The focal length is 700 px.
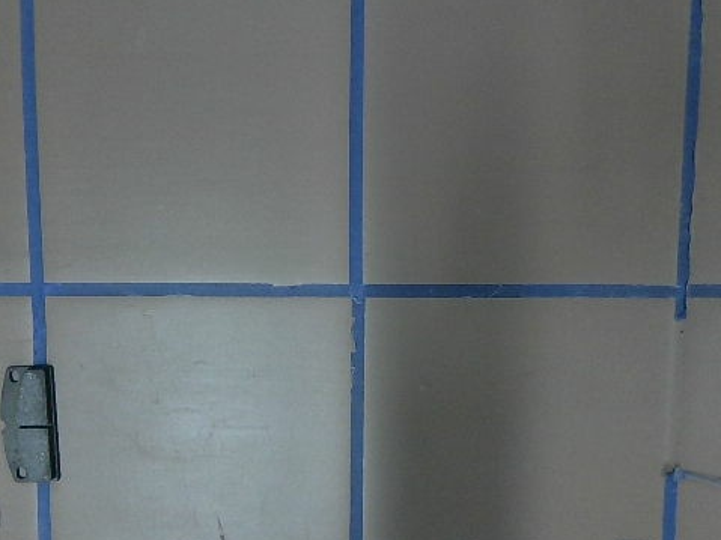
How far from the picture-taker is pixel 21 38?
509 mm

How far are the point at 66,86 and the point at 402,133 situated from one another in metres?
0.25

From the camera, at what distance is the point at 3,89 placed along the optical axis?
20.08 inches

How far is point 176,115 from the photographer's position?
20.22 inches

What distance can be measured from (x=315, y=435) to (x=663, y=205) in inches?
12.20

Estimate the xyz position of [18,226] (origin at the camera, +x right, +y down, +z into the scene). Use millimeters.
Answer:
(-254, -32, 513)

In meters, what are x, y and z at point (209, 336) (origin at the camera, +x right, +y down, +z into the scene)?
(-0.113, 0.050, 0.520)

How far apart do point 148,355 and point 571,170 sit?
0.34m

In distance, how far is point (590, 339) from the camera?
52.7cm

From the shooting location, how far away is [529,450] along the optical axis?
52.9cm

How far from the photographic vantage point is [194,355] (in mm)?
520

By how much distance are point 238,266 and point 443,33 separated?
0.23m

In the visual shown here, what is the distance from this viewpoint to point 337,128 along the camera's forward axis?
517 millimetres

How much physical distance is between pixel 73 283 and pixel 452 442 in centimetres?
31.0

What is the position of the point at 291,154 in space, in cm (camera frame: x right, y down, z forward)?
(-5.1, -8.5, 51.7)

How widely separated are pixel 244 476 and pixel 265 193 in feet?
0.71

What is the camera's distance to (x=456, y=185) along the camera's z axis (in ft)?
1.71

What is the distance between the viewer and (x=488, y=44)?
1.698 ft
